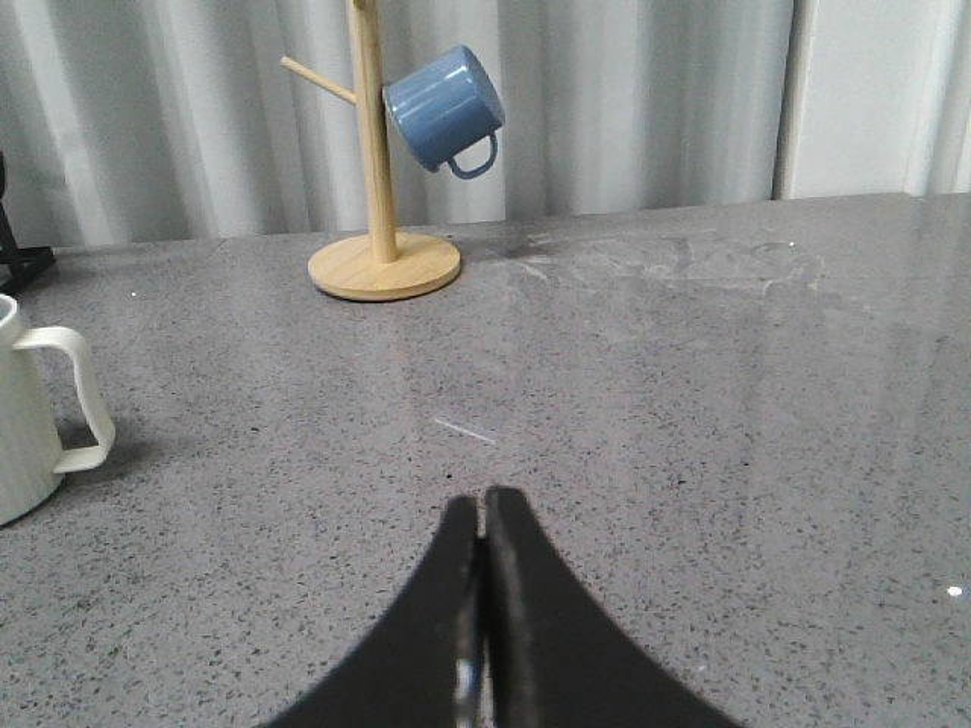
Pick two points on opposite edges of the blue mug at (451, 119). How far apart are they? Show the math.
Physical size ≈ 7.8 cm
Endpoints: (408, 145), (496, 94)
Size in pixels = √((496 - 408)² + (145 - 94)²) = 102 px
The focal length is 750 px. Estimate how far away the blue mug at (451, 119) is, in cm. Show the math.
Distance from the camera = focal length × physical size / size in pixels = 750 × 7.8 / 102 = 57.4 cm
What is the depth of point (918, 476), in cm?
35.6
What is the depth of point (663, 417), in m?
0.415
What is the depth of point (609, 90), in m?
0.724
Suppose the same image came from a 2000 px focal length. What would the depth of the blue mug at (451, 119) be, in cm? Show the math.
Distance from the camera = focal length × physical size / size in pixels = 2000 × 7.8 / 102 = 152.9 cm
